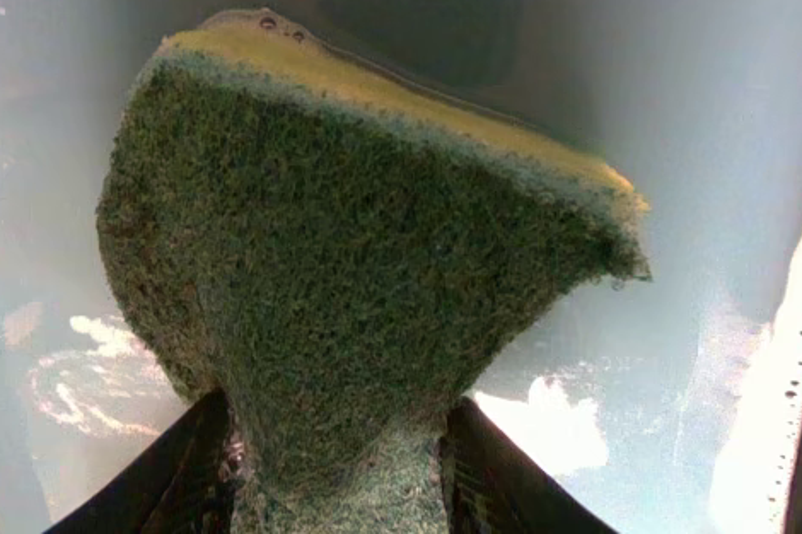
(1) What is the two-direction offset between the gripper axis and the green sponge? No need to be exact.
Solution: I'd say 0 centimetres right and 4 centimetres up.
